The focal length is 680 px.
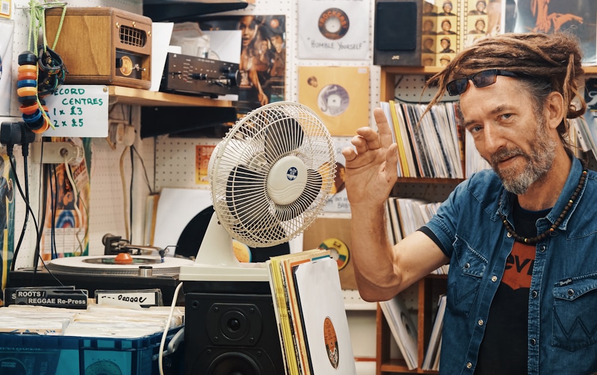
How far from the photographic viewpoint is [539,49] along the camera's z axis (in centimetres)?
161

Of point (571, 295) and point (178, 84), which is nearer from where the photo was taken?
point (571, 295)

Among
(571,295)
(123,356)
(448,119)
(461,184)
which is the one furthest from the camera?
(448,119)

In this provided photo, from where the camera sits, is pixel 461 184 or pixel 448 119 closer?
pixel 461 184

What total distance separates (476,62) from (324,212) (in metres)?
1.17

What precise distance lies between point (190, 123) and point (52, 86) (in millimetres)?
806

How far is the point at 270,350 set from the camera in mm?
1387

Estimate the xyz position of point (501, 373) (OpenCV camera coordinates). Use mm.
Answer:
(487, 446, 1629)

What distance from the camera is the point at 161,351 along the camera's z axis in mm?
1362

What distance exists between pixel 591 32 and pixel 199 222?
1.49 meters

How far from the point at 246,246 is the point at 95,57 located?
0.74 m

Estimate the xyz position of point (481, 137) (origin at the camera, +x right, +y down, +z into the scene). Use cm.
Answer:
(44, -12, 163)

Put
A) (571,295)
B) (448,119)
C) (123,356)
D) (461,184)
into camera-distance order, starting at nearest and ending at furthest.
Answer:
(123,356)
(571,295)
(461,184)
(448,119)

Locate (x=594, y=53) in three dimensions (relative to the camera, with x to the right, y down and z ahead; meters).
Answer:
(1.00, -0.45, 2.30)

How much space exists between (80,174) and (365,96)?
1121 millimetres

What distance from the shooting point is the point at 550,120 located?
1.63 m

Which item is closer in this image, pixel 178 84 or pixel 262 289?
pixel 262 289

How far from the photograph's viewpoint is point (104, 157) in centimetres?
233

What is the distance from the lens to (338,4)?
2.66 m

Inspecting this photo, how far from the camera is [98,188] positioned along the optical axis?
2299 mm

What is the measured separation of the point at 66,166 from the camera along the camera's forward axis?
80.0 inches

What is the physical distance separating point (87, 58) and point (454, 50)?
1.36 metres

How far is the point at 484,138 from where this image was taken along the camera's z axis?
161 centimetres
